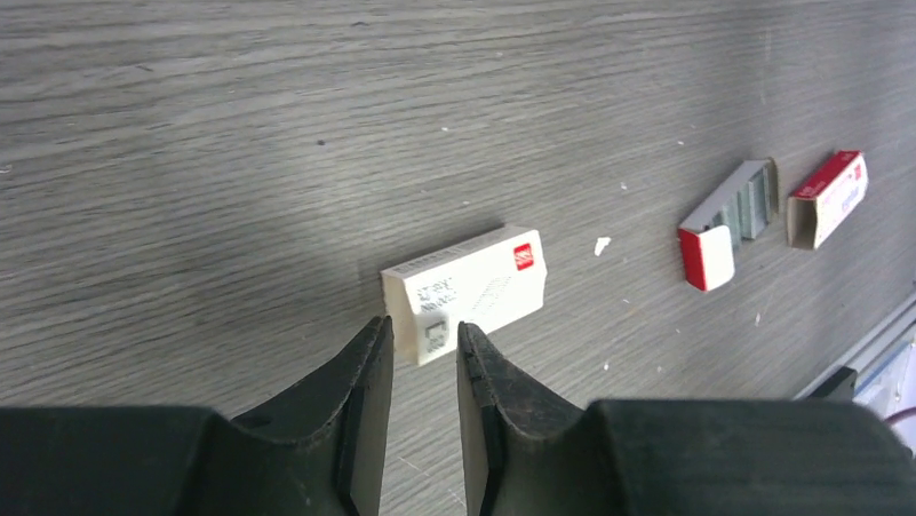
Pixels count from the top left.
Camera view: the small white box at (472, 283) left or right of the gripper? To line up with the small white box at (472, 283), the gripper must shift right.
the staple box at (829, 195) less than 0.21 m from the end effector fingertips No
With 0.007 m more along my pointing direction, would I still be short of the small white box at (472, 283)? Yes
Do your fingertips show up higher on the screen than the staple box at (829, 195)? No.
